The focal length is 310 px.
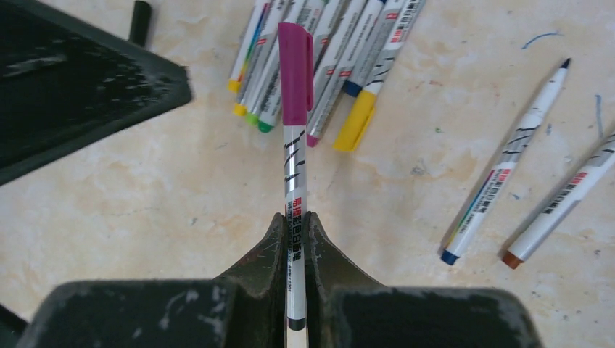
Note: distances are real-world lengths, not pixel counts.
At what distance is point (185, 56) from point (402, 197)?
0.190 metres

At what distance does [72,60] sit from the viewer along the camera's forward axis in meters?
0.085

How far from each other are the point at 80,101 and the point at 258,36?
0.149 m

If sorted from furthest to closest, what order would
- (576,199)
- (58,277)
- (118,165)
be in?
(58,277)
(118,165)
(576,199)

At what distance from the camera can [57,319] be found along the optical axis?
31 mm

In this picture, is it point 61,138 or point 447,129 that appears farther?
point 447,129

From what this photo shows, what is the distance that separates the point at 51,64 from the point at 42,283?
0.995ft

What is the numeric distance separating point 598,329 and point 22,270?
45.5 cm

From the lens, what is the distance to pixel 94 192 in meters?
0.267

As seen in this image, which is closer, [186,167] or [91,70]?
[91,70]

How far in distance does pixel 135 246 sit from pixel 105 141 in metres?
0.092

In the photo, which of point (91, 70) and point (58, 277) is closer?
point (91, 70)

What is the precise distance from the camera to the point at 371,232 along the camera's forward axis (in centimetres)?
21.1

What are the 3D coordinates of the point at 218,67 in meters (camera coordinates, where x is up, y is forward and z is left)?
(0.080, 0.231, 0.066)

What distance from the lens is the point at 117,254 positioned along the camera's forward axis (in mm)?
265

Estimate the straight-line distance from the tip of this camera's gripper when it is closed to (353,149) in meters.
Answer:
0.075

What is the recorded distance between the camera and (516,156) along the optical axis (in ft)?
0.590

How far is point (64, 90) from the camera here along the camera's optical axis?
0.086 meters

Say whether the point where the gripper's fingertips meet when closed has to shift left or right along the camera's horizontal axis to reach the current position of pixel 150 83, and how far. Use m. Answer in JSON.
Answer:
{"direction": "left", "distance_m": 0.046}

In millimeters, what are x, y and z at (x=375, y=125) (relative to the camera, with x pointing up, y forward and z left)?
(33, 206, -44)

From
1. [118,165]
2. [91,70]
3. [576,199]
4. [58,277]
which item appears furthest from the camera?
[58,277]

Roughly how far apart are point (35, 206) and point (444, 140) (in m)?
0.353

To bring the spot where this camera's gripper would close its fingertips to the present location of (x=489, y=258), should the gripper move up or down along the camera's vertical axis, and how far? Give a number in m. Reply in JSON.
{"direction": "down", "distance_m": 0.031}

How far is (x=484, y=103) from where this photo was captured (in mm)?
190

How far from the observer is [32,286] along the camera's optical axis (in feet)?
0.960

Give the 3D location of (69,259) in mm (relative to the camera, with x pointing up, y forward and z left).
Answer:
(-76, 279, 214)

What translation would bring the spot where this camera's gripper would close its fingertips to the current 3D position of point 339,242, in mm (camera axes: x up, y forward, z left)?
(-26, 68, -26)
